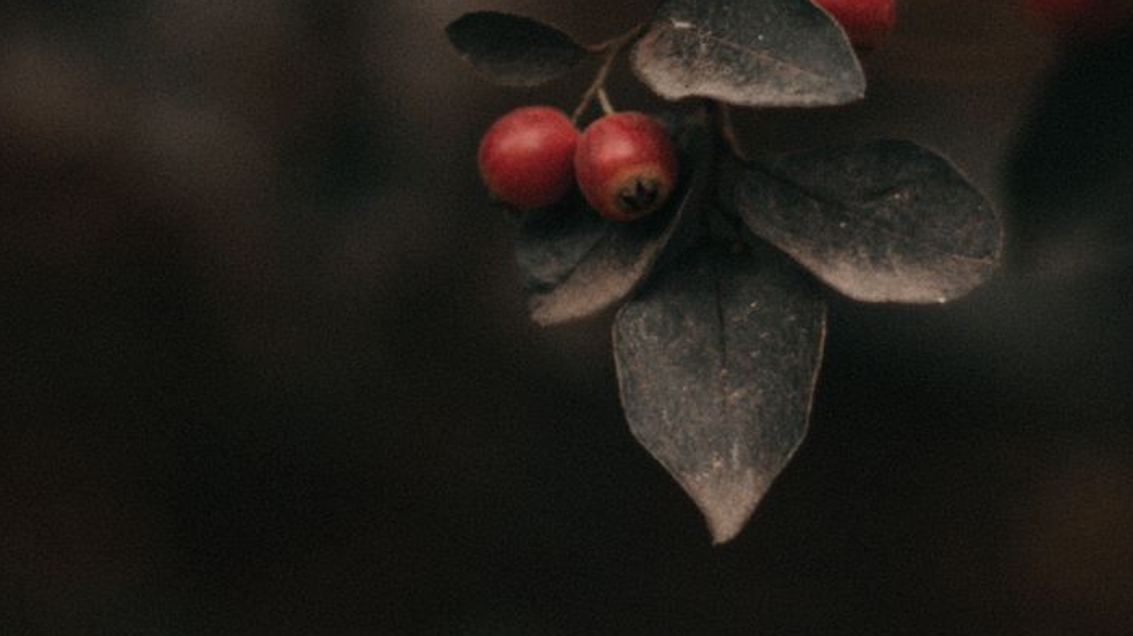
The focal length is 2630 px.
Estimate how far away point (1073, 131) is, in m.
0.266
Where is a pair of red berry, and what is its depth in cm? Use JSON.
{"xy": [580, 161], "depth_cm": 19.1}
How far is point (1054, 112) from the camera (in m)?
0.267
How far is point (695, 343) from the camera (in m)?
0.184
